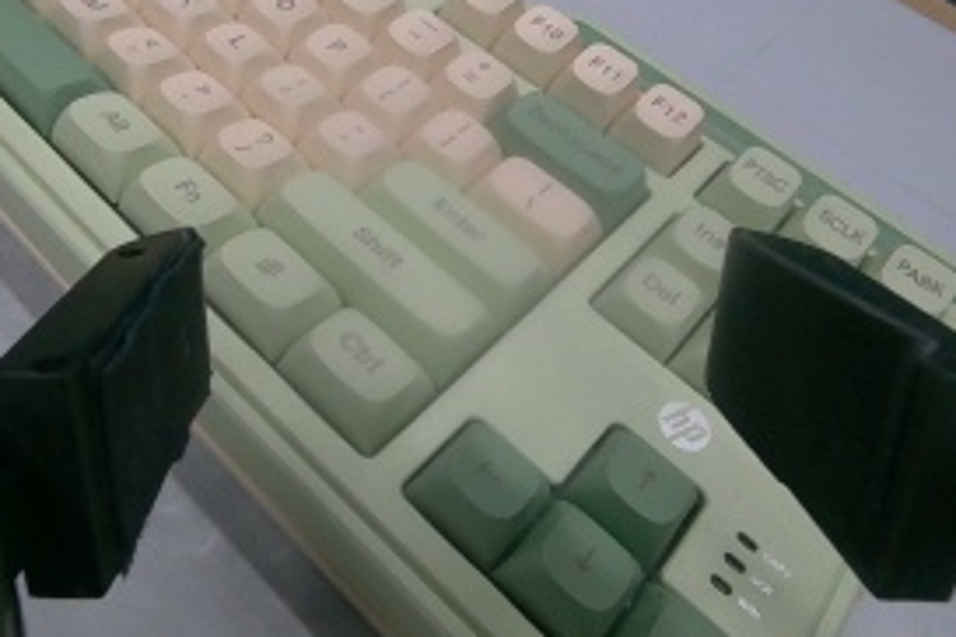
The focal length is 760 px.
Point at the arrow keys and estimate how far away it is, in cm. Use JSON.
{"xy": [551, 519], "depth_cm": 12.0}
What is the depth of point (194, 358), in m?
0.092
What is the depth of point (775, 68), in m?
0.291
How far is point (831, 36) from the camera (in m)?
0.318
